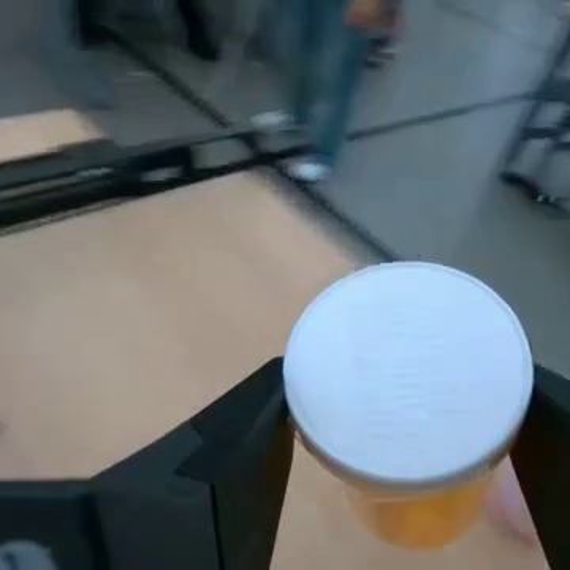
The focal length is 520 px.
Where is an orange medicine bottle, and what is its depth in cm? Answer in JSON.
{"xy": [409, 415], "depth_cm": 8.7}
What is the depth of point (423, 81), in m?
3.381
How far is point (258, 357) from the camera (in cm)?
24.0
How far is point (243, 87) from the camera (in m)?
2.703
